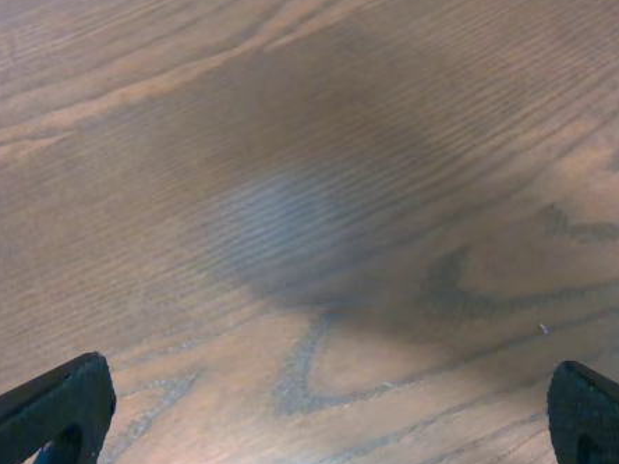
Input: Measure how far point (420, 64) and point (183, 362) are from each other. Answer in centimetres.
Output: I'd say 23 centimetres.
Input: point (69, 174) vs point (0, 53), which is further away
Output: Point (0, 53) is further.
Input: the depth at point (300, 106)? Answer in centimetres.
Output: Approximately 29 centimetres.
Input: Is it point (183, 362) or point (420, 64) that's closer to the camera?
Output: Point (183, 362).
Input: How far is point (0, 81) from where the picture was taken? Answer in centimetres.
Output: It's about 33 centimetres away.
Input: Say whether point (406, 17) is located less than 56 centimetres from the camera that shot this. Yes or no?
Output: yes
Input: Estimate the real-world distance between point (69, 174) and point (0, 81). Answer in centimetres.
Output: Approximately 10 centimetres.
